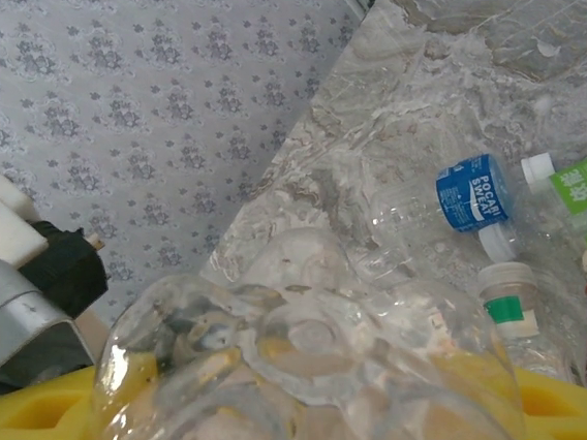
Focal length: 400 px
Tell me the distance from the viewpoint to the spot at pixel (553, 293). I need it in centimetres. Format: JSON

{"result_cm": 32}

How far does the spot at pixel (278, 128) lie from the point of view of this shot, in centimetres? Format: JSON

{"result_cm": 75}

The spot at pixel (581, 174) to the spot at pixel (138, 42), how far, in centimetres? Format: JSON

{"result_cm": 56}

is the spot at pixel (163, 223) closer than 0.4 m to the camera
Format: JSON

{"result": false}

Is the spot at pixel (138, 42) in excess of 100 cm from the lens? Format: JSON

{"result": false}

